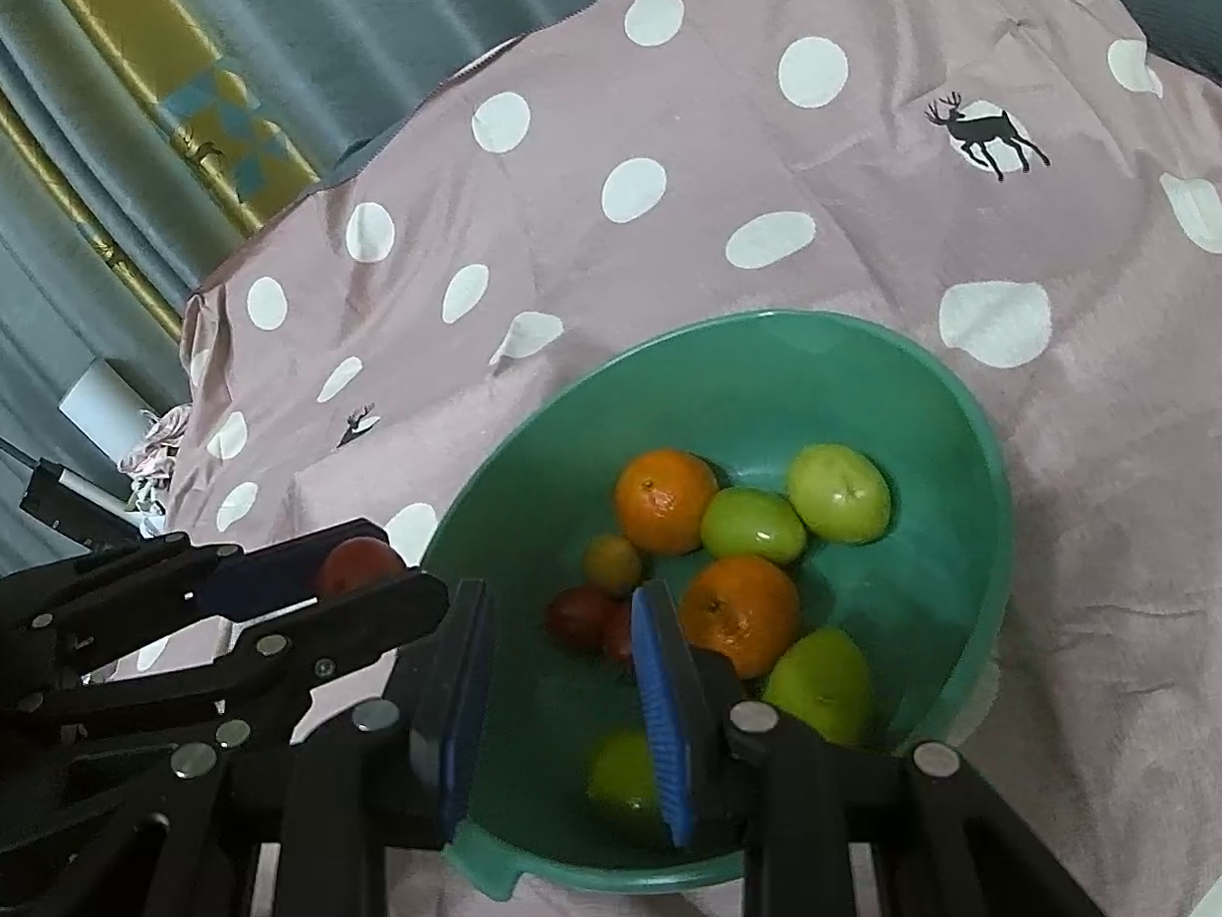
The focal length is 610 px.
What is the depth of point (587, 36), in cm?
53.1
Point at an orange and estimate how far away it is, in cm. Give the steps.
Location: (663, 490)
Edges: (645, 550), (678, 450)
Size in the image = sqrt((678 - 645)^2 + (550 - 450)^2) = 105 px
True size ≈ 4.4 cm
Depth = focal length * true size / size in the image = 610 * 4.4 / 105 = 25.6 cm
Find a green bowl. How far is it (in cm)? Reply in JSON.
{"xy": [740, 391], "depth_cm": 24.4}
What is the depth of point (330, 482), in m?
0.475
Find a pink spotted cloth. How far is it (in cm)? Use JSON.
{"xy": [867, 90], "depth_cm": 38.4}
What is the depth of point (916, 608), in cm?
18.1
